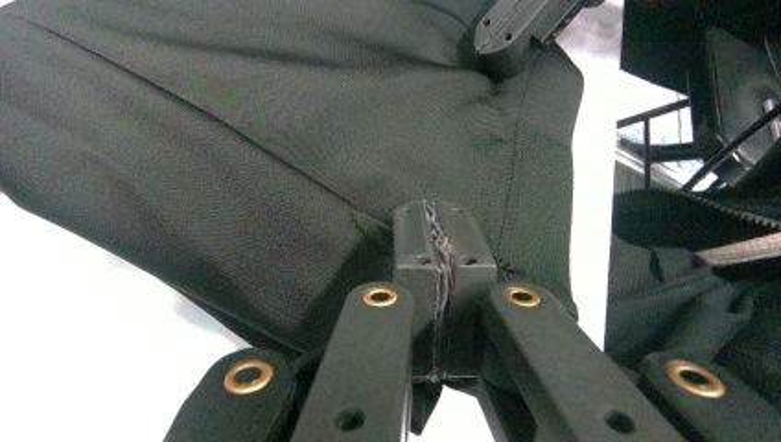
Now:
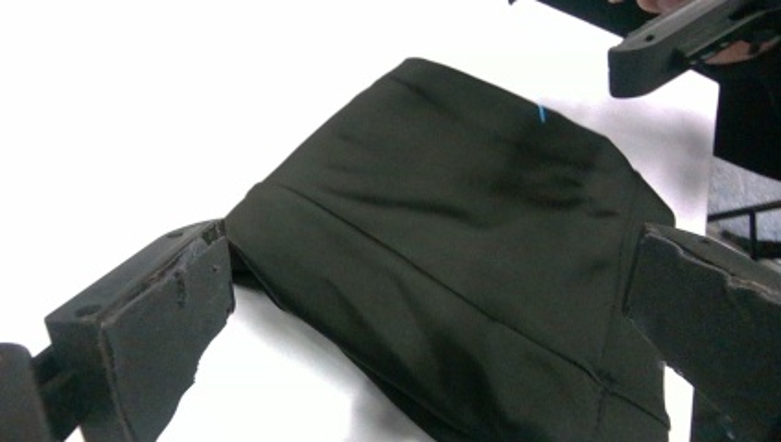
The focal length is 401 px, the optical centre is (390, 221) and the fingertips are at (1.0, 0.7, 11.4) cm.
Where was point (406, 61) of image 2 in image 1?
out of view
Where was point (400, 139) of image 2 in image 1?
out of view
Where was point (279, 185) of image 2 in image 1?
[17, 18]
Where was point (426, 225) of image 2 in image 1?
[266, 80]
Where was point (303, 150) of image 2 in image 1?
out of view
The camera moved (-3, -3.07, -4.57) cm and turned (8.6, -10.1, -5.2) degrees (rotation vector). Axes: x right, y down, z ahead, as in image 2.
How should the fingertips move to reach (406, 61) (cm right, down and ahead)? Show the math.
In image 1: out of view, so can't triangulate
Depth: about 27.4 cm
Right of the camera = (x - centre x) * depth / focal length = (406 - 390) * 27.4 / 401 = 1.1 cm
Down from the camera = (y - centre y) * depth / focal length = (61 - 221) * 27.4 / 401 = -10.9 cm
From the fingertips = (right, down, depth) - fingertips = (1.1, -10.9, 27.4) - (1.0, 0.7, 11.4) = (0.1, -11.6, 16.0) cm
Is that point where the fingertips would close? no
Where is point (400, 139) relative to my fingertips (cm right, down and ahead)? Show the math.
In image 1: out of view, so can't triangulate
Depth: about 22.3 cm
Right of the camera = (x - centre x) * depth / focal length = (400 - 390) * 22.3 / 401 = 0.6 cm
Down from the camera = (y - centre y) * depth / focal length = (139 - 221) * 22.3 / 401 = -4.6 cm
From the fingertips = (right, down, depth) - fingertips = (0.6, -4.6, 22.3) - (1.0, 0.7, 11.4) = (-0.4, -5.3, 10.9) cm
Is that point where the fingertips would close? no
